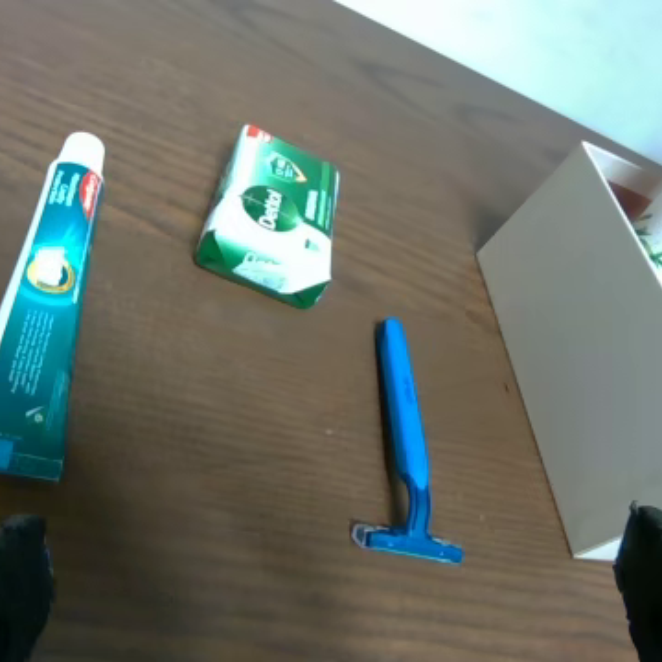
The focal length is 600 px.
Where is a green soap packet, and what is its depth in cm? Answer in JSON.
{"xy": [267, 238], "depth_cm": 25.5}
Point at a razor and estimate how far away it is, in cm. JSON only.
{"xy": [405, 541], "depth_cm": 21.7}
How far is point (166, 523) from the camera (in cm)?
19.3
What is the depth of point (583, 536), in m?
0.261
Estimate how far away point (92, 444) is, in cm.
19.7
